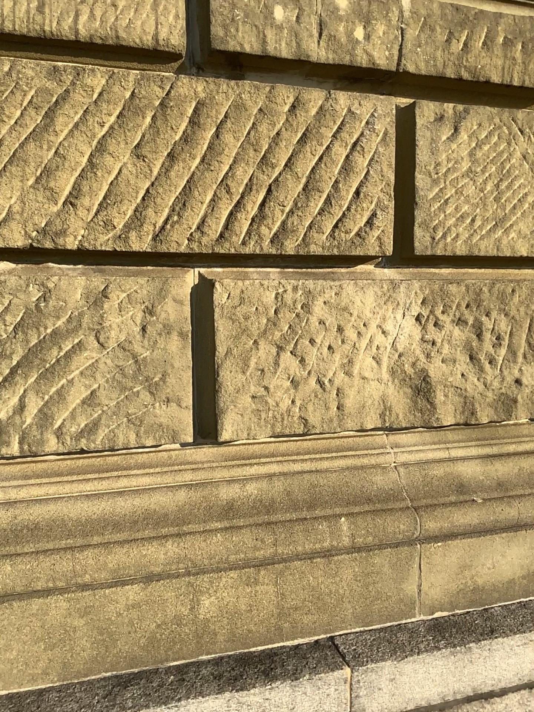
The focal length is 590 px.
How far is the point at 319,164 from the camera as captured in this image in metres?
1.61

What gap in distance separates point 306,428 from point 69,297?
0.72 metres

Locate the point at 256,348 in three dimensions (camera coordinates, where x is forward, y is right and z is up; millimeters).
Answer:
(1604, -27, 1)

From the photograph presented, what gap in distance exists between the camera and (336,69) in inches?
65.2

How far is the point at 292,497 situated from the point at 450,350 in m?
0.65

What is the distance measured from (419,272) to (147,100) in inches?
35.9

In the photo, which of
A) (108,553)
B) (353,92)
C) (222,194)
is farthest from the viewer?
(353,92)

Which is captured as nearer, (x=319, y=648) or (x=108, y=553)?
(x=108, y=553)

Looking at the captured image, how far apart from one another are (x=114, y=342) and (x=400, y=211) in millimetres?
929

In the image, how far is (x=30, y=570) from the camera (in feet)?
4.52

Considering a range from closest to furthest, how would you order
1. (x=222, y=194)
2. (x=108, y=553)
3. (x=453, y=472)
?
1. (x=108, y=553)
2. (x=222, y=194)
3. (x=453, y=472)

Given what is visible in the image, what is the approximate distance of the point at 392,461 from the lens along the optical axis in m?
1.79

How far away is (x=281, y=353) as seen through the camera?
1624 mm

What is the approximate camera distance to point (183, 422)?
1.56 metres

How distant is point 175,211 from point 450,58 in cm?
92

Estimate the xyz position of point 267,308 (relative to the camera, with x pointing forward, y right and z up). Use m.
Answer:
(1.61, 0.00, 0.11)

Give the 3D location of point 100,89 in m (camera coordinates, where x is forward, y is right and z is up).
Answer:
(1.45, -0.41, 0.64)

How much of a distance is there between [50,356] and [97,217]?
1.18 feet

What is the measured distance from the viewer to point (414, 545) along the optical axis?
1.67 m

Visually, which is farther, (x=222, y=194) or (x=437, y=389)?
(x=437, y=389)

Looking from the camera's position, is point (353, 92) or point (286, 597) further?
point (353, 92)

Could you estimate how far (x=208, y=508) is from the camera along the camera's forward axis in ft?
5.19

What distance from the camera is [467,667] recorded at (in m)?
1.56
